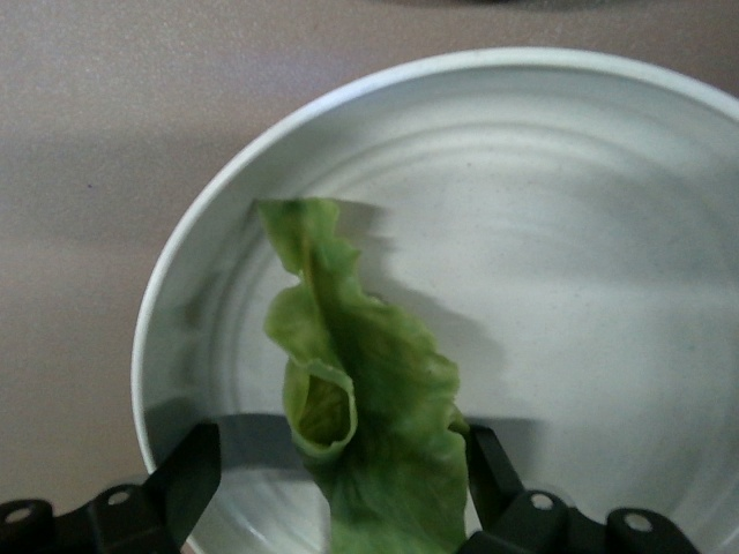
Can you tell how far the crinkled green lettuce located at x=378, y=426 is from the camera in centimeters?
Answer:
Approx. 11.8 cm.
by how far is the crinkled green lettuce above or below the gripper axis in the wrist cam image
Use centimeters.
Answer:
Up 2.8 cm.
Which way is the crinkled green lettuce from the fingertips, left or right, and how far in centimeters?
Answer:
Right 1.2 cm.
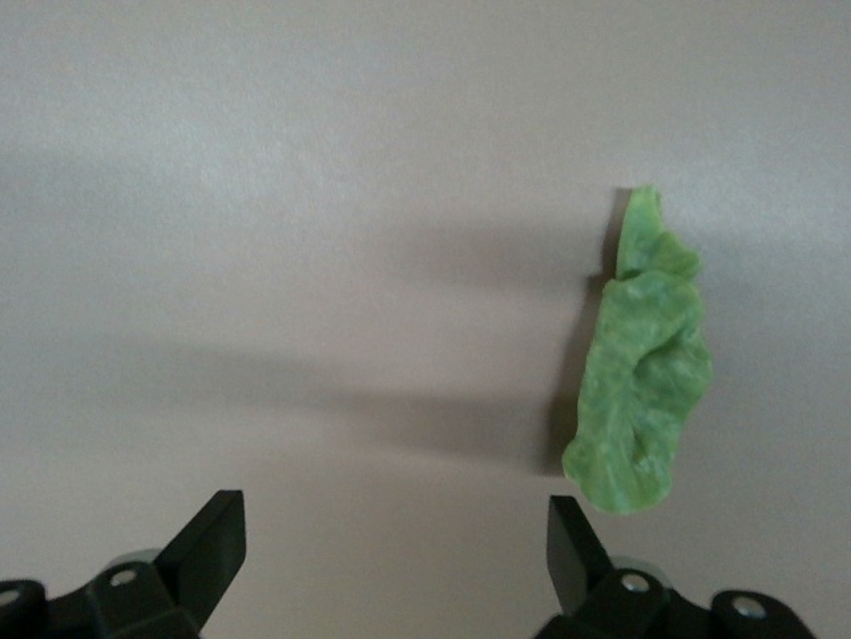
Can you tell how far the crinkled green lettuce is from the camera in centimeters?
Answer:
Approx. 25.1 cm.
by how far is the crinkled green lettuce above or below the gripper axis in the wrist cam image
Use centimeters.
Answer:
Up 3.4 cm.
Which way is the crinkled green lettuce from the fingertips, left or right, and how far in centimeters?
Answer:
Right 11.7 cm.
